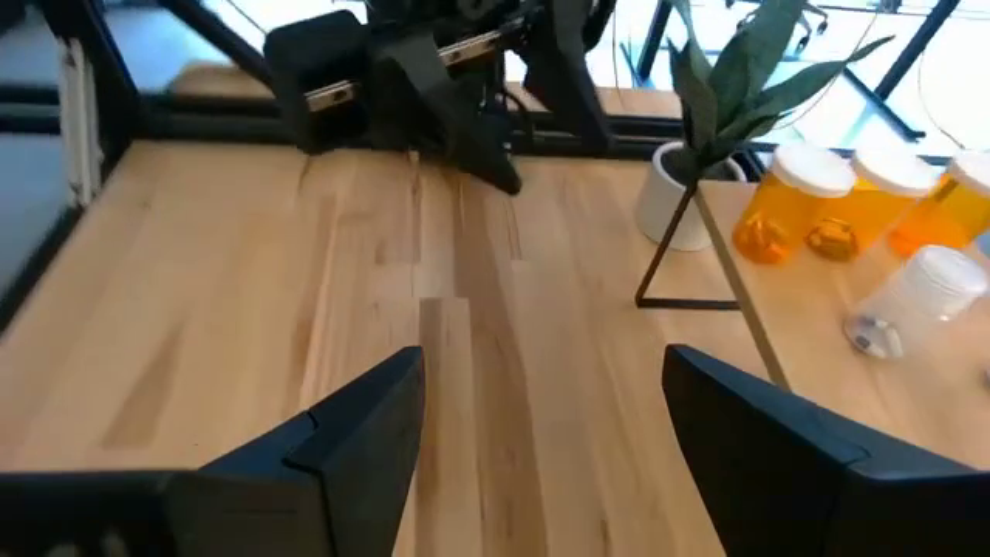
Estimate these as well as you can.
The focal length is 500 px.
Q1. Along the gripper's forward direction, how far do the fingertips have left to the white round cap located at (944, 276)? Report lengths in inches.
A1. roughly 5.4 inches

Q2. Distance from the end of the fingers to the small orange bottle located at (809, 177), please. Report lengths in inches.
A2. roughly 9.5 inches

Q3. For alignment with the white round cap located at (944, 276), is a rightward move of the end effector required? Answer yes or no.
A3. yes

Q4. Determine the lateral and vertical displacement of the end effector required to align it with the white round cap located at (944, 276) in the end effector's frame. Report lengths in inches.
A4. 8.2 inches right, 1.2 inches down

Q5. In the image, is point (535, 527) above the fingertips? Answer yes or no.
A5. no

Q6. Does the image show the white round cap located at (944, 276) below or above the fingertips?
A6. above

